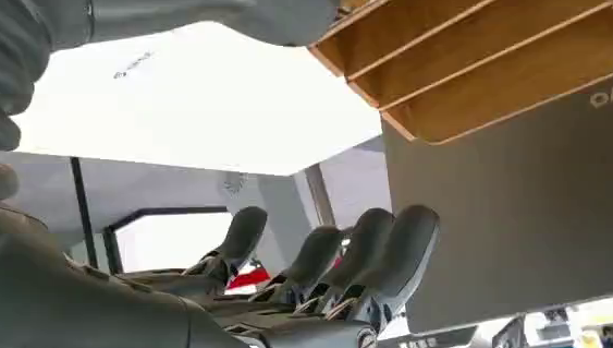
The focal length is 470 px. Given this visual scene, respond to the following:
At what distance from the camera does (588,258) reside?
0.840 feet

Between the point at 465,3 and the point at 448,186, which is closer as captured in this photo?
the point at 465,3

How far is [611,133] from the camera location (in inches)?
10.80

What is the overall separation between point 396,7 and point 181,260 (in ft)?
11.64

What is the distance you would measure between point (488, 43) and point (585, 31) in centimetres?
4.5

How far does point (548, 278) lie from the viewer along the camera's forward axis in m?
0.27

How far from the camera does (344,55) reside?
0.20 metres

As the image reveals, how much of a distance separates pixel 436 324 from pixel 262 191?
1.25 metres

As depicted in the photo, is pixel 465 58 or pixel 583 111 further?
pixel 583 111

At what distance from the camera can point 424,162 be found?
353 millimetres

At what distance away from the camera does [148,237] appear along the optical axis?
3.51 meters

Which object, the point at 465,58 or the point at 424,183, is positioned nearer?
the point at 465,58

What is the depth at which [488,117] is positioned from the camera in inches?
8.52

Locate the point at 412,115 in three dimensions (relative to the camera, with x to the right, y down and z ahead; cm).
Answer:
(5.4, -3.0, 23.9)

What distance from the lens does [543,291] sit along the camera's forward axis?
264 mm

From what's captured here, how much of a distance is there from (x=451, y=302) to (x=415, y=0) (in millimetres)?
193

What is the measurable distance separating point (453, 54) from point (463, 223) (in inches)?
5.79

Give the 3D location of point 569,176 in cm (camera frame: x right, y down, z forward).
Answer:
(16.2, 0.1, 28.0)

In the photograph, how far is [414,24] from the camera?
7.41 inches

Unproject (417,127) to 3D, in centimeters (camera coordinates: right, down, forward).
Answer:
(5.6, -2.3, 23.7)

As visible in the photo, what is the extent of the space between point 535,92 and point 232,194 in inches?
57.30
